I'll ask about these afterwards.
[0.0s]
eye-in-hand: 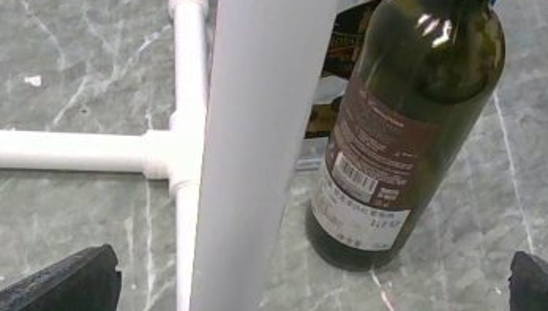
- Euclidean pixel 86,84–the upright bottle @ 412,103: 29.2 cm
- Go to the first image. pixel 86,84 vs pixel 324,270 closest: pixel 324,270
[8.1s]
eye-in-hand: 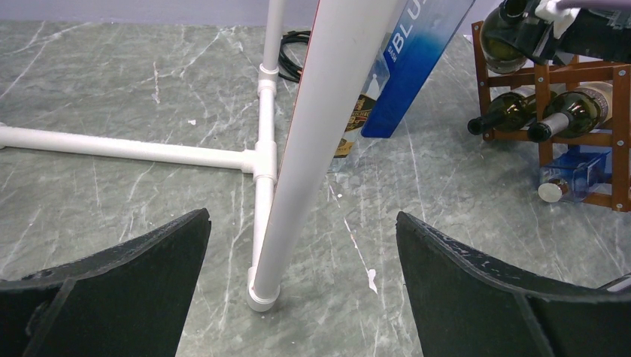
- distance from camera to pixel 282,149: 51.8 cm
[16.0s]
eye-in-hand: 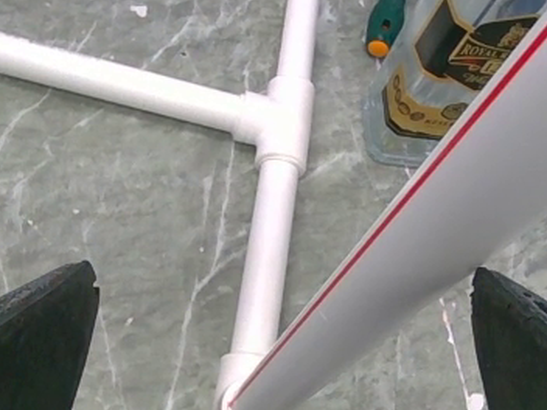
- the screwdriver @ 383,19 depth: 51.7 cm
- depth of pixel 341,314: 18.9 cm
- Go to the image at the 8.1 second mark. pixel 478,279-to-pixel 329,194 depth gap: 41.8 cm
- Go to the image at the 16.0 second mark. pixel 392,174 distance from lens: 47.9 cm
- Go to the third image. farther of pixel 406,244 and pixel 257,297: pixel 257,297
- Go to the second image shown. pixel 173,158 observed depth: 44.3 cm
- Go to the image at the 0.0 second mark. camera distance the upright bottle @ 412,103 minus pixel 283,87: 18.7 cm
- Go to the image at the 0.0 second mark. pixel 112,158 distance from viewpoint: 46.9 cm
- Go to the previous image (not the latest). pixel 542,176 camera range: 55.4 cm
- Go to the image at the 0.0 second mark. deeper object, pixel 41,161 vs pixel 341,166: pixel 41,161
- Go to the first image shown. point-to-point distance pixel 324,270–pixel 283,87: 33.0 cm
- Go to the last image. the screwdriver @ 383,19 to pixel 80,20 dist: 22.5 cm
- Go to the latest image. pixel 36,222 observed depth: 40.2 cm
